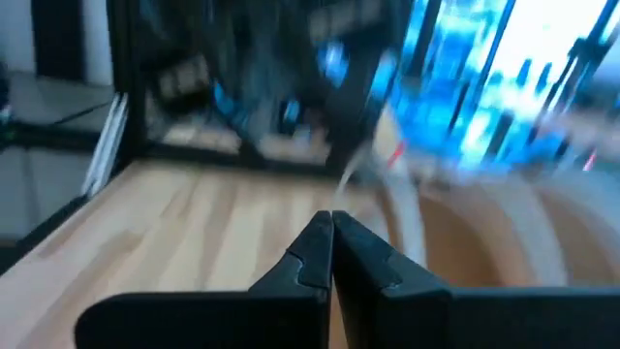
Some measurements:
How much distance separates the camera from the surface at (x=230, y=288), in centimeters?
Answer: Roughly 31.5 cm from the viewpoint.
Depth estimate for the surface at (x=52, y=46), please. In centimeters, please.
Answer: The depth is 292.5 cm.
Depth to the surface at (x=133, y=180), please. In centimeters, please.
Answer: Close to 47.5 cm.
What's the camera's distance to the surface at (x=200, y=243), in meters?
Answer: Roughly 0.368 m from the viewpoint.
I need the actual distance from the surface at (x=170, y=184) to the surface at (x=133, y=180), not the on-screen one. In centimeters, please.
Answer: Estimated: 5.7 cm.
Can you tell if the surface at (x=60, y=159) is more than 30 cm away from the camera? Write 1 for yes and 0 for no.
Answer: 1
